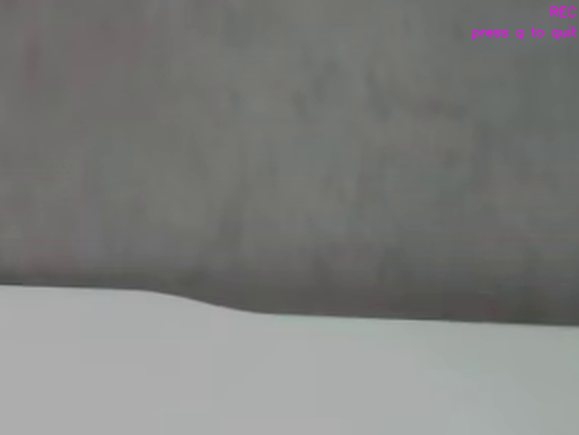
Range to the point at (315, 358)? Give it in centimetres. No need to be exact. Roughly 55 centimeters
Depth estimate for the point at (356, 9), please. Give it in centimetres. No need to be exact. Roughly 59 centimeters
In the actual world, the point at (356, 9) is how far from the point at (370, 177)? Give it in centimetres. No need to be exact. Roughly 8 centimeters
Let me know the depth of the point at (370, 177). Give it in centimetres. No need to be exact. Roughly 62 centimeters
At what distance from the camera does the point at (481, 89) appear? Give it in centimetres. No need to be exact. Roughly 62 centimeters
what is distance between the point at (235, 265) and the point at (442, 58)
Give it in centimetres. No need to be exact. Roughly 14 centimeters
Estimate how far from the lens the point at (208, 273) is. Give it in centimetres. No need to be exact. Roughly 61 centimeters
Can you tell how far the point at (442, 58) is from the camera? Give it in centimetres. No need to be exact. Roughly 61 centimeters
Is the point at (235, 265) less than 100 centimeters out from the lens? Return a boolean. True
